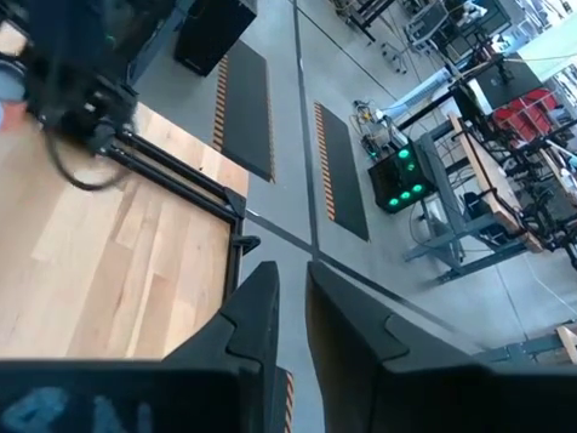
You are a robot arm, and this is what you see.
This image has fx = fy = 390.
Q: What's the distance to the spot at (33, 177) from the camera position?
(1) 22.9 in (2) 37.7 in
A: (1) 22.9 in
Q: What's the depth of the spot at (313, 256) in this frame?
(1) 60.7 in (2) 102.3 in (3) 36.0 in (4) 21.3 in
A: (2) 102.3 in
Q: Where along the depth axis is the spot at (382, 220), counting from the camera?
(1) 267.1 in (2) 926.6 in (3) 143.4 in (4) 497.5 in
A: (3) 143.4 in
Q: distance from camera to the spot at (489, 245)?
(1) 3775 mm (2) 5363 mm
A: (1) 3775 mm
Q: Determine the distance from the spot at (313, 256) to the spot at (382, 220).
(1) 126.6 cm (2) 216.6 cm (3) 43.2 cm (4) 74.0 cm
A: (1) 126.6 cm
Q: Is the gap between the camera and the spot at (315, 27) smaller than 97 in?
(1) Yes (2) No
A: (2) No
